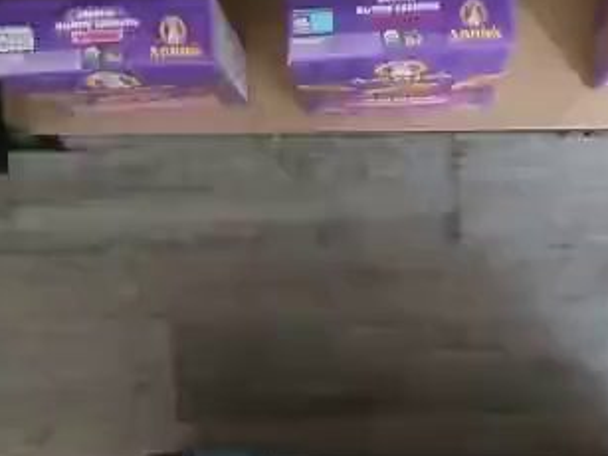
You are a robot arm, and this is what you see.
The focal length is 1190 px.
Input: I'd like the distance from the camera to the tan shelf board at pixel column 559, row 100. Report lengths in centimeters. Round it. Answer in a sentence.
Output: In this image, the depth of the tan shelf board at pixel column 559, row 100 is roughly 91cm.
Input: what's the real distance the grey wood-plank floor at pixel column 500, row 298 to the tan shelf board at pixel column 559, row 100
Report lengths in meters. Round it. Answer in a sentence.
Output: The real-world distance between the grey wood-plank floor at pixel column 500, row 298 and the tan shelf board at pixel column 559, row 100 is approximately 0.17m.
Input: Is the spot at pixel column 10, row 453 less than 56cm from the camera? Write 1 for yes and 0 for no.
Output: 0
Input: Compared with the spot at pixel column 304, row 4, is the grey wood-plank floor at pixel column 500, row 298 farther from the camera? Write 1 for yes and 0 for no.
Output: 1
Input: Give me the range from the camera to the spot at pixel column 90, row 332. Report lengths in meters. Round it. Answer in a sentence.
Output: The depth of the spot at pixel column 90, row 332 is 1.01m.
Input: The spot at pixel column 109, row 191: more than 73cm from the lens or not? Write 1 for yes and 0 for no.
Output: 1
